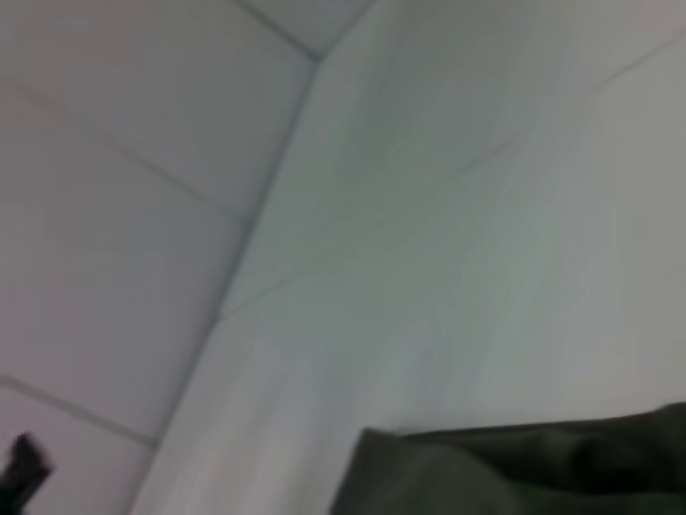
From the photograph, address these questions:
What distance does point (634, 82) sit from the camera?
41.4 centimetres

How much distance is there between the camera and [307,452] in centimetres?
52.3

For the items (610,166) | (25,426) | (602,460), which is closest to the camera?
(602,460)

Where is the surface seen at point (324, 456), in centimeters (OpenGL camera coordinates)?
(-1.9, -14.6, -48.9)

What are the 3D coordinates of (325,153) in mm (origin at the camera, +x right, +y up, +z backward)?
(-34, 154, -932)

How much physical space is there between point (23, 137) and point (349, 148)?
1.641ft

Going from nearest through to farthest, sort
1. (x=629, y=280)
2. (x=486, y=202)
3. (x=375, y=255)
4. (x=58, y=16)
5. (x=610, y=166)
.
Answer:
(x=629, y=280), (x=610, y=166), (x=486, y=202), (x=375, y=255), (x=58, y=16)

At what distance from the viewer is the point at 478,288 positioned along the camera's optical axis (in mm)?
438

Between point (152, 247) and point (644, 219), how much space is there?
2.772 feet

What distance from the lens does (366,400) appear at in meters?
0.483

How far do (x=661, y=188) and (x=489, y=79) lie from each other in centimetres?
28.5

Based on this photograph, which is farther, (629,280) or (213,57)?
(213,57)

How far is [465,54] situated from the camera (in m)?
0.676

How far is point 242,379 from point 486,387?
0.427 metres

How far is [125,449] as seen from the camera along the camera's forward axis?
0.941 meters

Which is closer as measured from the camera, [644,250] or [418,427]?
[644,250]

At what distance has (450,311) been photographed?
1.480ft

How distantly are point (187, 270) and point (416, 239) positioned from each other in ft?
1.993

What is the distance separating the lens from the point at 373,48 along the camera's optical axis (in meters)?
0.993

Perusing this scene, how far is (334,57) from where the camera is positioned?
120.1 centimetres

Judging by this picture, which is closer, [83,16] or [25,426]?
[25,426]

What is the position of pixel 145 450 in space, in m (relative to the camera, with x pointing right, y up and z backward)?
(-0.294, -0.272, -0.946)

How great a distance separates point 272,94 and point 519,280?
0.961m
